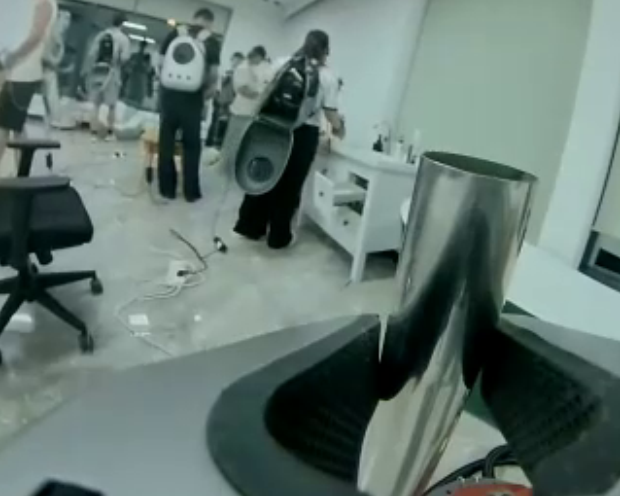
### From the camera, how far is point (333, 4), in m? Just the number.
3.108

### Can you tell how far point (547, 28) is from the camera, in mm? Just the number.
1024

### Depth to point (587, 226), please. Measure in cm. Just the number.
100.3

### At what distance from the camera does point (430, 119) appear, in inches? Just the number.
77.7

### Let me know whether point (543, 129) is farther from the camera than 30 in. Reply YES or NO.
YES.

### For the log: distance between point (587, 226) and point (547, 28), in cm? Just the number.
127.6

